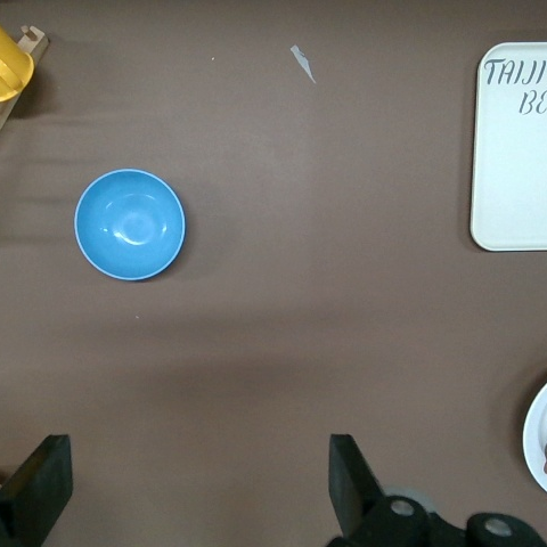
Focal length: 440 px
With the gripper camera fixed, should the white plate at pixel 537,439 be shifted right or left to centre it horizontally?
Left.
When the blue bowl at pixel 131,223 is moved to the white plate at pixel 537,439, does it go right or left in the photo?
Right.
Is the blue bowl at pixel 131,223 small enough across to fit between gripper fingers set to 6.9 cm?
No.
When the blue bowl at pixel 131,223 is moved to the white plate at pixel 537,439, is the motion up or down in the image?
Down.
